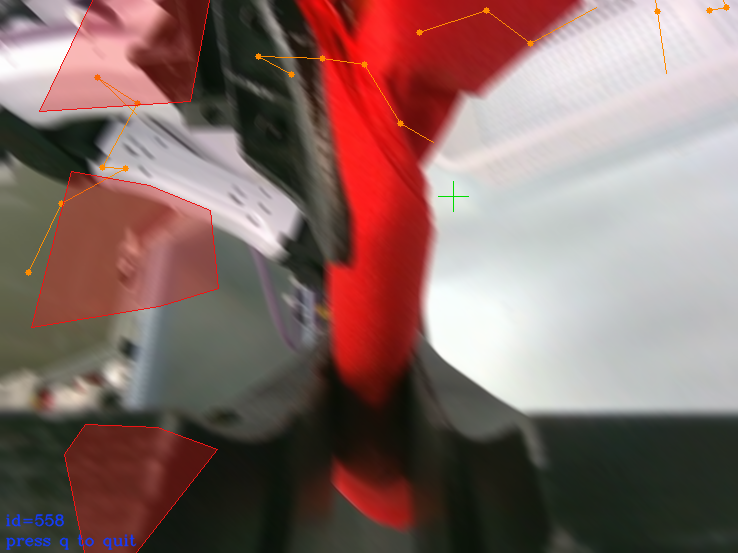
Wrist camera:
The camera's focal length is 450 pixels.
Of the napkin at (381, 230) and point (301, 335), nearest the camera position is the napkin at (381, 230).
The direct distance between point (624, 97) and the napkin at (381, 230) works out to 42.2 centimeters.
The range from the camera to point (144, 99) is 29.9 centimeters.
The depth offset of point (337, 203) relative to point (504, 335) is -38.9 centimeters.
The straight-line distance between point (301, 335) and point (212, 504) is 58.1 centimeters.
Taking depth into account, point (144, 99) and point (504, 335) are 38.6 centimeters apart.
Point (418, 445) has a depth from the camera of 9.6 centimeters.
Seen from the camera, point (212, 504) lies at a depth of 4.4 centimeters.
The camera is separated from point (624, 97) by 40.6 centimeters.
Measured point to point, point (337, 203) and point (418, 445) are 5.3 centimeters apart.
